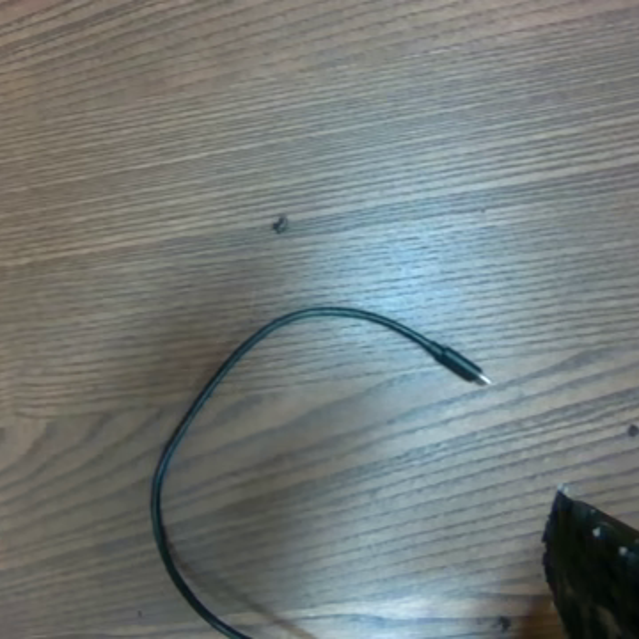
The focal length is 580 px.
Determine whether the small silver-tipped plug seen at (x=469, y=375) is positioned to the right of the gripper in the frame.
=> yes
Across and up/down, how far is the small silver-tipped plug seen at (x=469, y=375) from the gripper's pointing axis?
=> right 10.4 cm, down 9.0 cm
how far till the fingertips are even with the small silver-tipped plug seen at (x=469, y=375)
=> 19.4 cm
